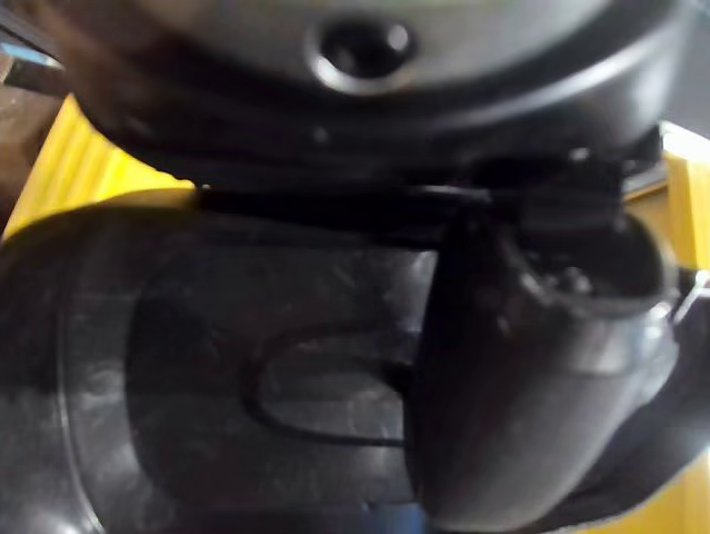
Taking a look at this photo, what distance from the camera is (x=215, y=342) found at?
79 mm

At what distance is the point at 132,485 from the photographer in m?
0.076

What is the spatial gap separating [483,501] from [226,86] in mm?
85

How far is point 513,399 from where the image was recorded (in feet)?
0.169

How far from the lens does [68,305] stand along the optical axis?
73 millimetres

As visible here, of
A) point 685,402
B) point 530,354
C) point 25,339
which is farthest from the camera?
point 685,402

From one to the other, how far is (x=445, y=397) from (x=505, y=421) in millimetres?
12

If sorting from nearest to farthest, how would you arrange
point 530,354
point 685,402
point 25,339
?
point 530,354 < point 25,339 < point 685,402

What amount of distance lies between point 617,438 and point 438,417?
91mm

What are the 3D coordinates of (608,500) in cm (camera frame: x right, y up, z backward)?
(9.4, -8.6, -11.3)

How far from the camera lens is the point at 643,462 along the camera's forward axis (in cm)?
11.3

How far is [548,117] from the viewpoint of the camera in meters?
0.051

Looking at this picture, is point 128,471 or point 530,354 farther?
point 128,471

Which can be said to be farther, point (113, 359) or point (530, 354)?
point (113, 359)

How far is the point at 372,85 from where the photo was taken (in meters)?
0.049

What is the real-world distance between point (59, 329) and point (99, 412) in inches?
0.78

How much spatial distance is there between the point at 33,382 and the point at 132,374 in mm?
17

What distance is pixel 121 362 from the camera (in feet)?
0.253

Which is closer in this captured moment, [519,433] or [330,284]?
[519,433]

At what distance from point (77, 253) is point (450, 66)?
0.083m

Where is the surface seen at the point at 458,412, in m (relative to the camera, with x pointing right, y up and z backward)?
(0.020, -0.027, -0.061)

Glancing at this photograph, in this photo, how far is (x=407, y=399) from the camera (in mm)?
81

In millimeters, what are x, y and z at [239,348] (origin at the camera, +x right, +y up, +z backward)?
(-27, -19, -79)
